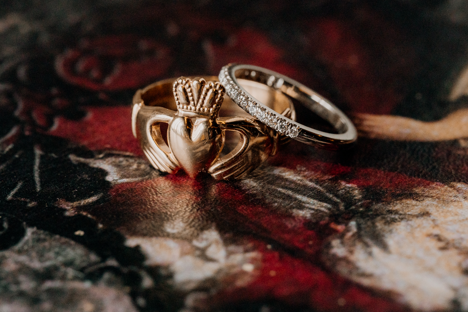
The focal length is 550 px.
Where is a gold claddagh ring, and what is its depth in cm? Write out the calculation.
Position in the image: (204, 127)
Opposite edges: (131, 120), (287, 138)
Apparent size = √((287 - 131)² + (138 - 120)²) = 157 px
Physical size ≈ 2.1 cm
Depth = focal length × physical size / apparent size = 550 × 2.1 / 157 = 7.4 cm
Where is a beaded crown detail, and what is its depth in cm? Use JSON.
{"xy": [198, 96], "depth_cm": 7.2}
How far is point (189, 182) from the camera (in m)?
0.076
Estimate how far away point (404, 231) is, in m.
0.068
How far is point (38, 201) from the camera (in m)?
0.071
